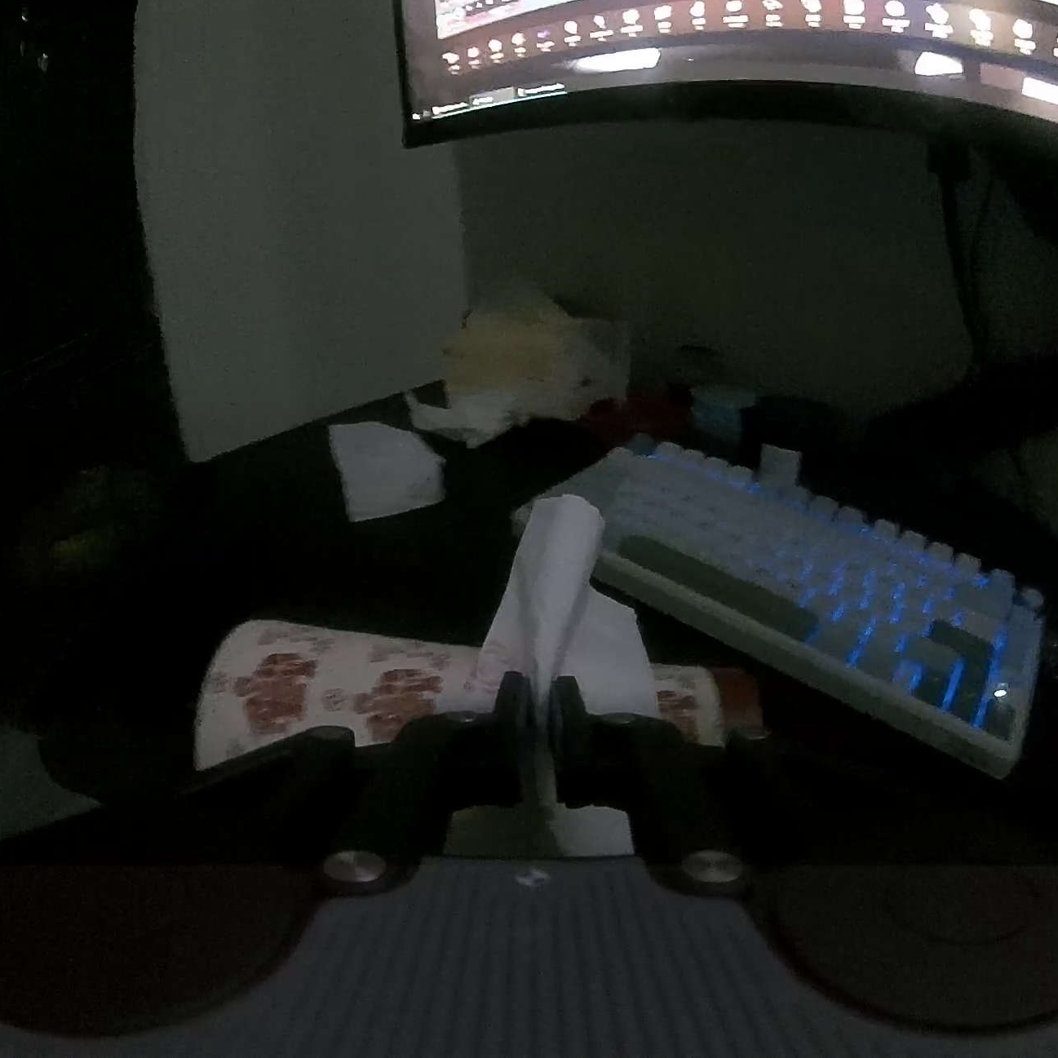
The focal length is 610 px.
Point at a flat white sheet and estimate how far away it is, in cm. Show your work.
Location: (384, 470)
Edges: (339, 474), (442, 458)
Apparent size = sqrt((442 - 339)^2 + (474 - 458)^2) = 104 px
Actual size: about 7.7 cm
Distance from the camera = focal length * actual size / apparent size = 610 * 7.7 / 104 = 45.2 cm
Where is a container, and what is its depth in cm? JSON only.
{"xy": [312, 680], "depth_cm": 17.0}
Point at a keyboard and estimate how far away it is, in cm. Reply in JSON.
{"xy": [822, 585], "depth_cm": 30.2}
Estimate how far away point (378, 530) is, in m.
0.414
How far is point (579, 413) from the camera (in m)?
0.517
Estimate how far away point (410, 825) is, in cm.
6.3
